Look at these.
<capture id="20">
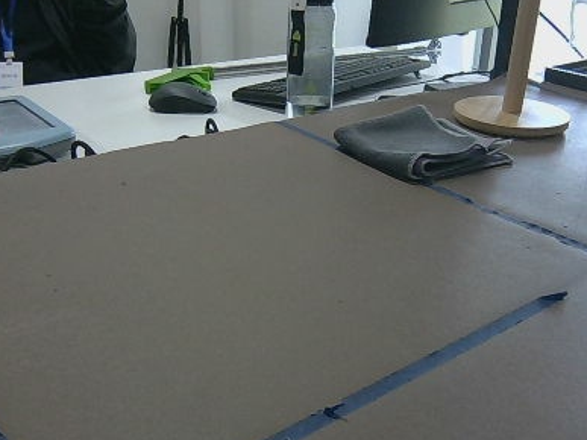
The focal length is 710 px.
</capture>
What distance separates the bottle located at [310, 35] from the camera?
39.4 in
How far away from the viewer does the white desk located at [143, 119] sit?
44.0 in
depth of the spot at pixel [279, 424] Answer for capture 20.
12.6 in
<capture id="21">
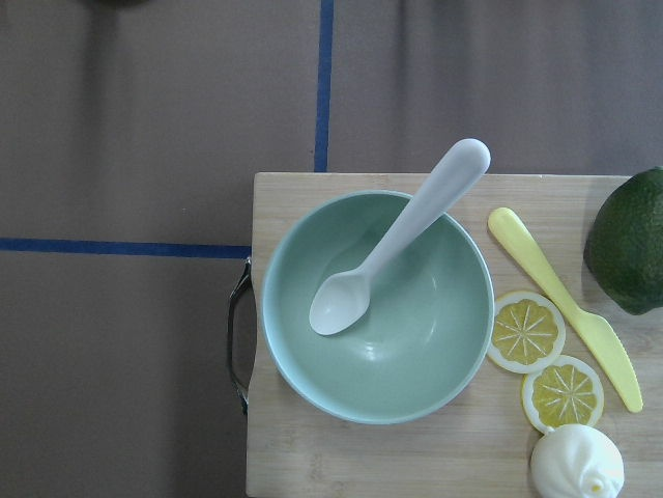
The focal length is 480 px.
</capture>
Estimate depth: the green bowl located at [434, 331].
12.5 in
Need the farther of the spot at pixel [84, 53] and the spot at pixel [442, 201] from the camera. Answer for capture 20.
the spot at pixel [84, 53]
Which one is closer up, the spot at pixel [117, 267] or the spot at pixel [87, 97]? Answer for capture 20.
the spot at pixel [117, 267]
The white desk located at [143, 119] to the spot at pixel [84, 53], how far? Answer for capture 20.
24.2 in
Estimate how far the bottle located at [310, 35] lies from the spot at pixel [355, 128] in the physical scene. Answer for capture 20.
14.1 in
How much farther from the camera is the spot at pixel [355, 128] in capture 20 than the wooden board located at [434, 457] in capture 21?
13.2 in
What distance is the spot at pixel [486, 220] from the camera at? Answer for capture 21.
14.0 in
